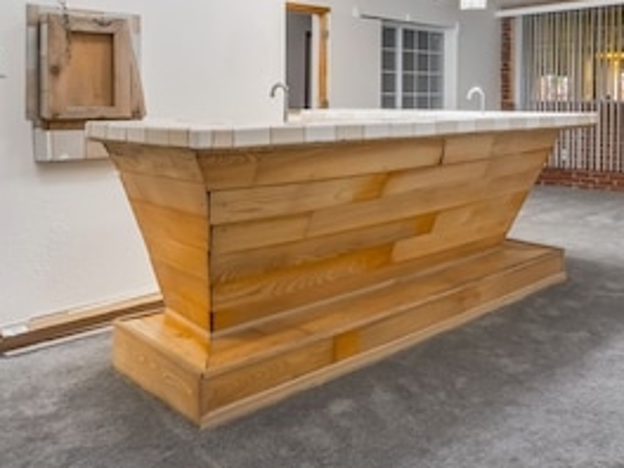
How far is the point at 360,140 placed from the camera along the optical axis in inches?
86.0

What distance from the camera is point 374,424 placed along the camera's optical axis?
2.13 m

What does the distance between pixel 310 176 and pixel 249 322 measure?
633 mm

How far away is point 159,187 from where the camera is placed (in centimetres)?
215

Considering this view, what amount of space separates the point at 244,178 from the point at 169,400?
32.7 inches

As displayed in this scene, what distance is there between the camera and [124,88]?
2.98 metres

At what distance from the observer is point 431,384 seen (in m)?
2.41

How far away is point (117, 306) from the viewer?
10.3 ft

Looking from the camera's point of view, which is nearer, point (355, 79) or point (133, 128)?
point (133, 128)

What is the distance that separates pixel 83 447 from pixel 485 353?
152 centimetres

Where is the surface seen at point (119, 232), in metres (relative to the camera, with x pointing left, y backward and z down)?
(0.92, -3.19, -0.03)

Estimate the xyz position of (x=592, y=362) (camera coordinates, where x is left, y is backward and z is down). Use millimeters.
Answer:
(-1097, -2591, 483)

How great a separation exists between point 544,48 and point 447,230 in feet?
18.8

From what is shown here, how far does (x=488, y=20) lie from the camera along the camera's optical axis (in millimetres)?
7782

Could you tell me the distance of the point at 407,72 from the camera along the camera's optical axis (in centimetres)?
716

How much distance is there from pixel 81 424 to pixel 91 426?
39 millimetres

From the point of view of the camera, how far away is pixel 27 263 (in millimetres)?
2896

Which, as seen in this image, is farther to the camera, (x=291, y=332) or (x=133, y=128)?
(x=291, y=332)

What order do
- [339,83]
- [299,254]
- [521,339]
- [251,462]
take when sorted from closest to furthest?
[251,462] < [299,254] < [521,339] < [339,83]

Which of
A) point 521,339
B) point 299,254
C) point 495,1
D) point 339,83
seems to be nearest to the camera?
point 299,254

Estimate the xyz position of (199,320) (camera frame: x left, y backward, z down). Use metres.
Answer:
(0.39, -2.38, 0.29)

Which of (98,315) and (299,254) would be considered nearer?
(299,254)

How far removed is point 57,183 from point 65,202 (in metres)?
0.09
